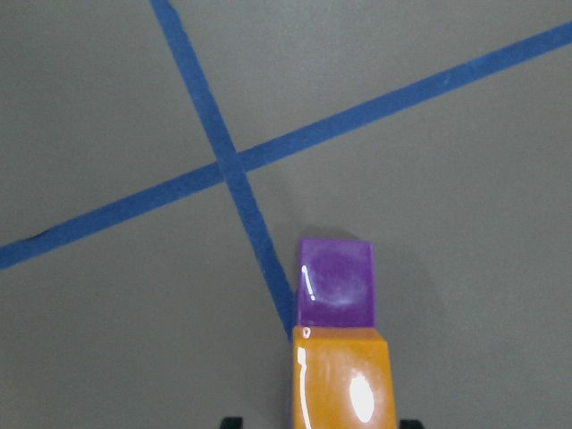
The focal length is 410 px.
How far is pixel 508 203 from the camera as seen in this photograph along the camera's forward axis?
197mm

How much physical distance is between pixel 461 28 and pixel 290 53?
8.2 cm

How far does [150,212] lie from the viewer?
0.193 metres

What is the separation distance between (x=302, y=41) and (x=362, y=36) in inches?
1.12

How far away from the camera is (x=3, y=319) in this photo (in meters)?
0.191

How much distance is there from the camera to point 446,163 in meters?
0.196

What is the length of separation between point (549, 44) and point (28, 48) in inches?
9.73

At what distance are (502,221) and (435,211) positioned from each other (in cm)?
3.2

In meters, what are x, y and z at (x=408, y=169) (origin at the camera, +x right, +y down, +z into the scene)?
(0.058, -0.021, 0.196)

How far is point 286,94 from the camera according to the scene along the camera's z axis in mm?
195

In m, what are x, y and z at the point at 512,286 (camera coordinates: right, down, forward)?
(0.107, 0.035, 0.196)

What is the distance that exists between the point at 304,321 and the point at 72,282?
0.361ft

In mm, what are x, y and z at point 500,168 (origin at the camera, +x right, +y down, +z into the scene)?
(101, -21, 197)

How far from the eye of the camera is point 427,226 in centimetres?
19.6

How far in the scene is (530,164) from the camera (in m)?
0.197

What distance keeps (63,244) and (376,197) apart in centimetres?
14.8

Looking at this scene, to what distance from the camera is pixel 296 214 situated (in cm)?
19.4

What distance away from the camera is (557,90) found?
0.197 metres
